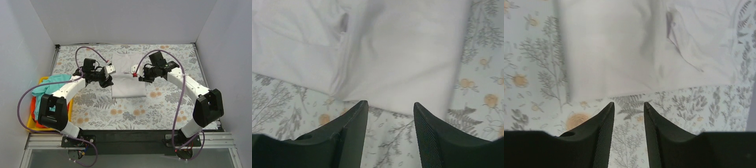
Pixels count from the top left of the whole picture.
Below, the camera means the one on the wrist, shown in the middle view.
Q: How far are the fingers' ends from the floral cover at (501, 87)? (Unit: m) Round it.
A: 0.19m
